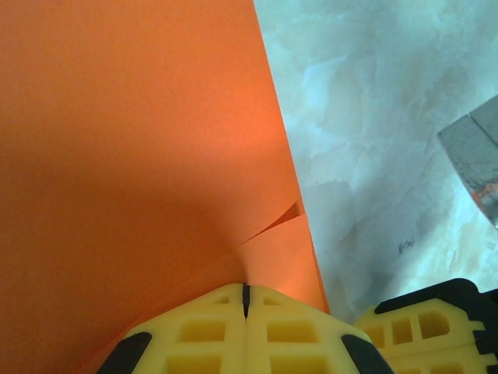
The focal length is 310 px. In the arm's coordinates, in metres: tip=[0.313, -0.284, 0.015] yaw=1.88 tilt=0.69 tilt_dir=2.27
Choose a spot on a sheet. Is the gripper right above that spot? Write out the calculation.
Sheet: at (132, 156)
Where the gripper would land: (242, 298)
Gap right in the picture: about -0.031 m
Gap up in the picture: about 0.045 m
Picture right, in the arm's axes = (cos(yaw), sin(yaw)) = (cos(1.88), sin(1.88)) = (-0.304, 0.953)
Picture up, in the arm's axes = (-sin(yaw), cos(yaw)) = (-0.953, -0.304)
Move = gap right * picture right + gap up * picture up = -0.031 * (-0.304, 0.953) + 0.045 * (-0.953, -0.304) = (-0.033, -0.043) m
Goal = tip + move = (0.313, -0.284) + (-0.033, -0.043) = (0.280, -0.327) m
Length of the move = sqrt((-0.033)^2 + (-0.043)^2) = 0.054 m
Lined up (within 0.02 m)? 0.054 >= 0.02, so no
